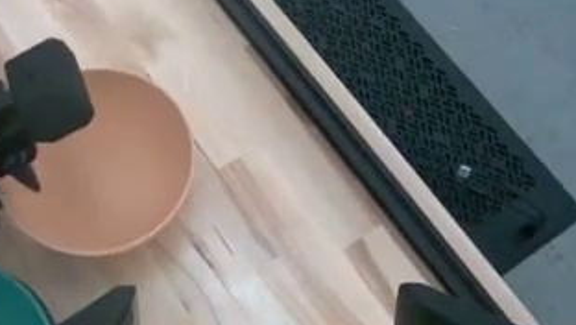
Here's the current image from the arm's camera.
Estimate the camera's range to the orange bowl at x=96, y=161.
Close to 500 mm.
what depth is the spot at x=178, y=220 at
It's roughly 498 mm from the lens.
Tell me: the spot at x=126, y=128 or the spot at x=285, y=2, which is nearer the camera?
The spot at x=126, y=128, it seems.
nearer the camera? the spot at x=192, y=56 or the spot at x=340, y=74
The spot at x=192, y=56 is the nearer one.
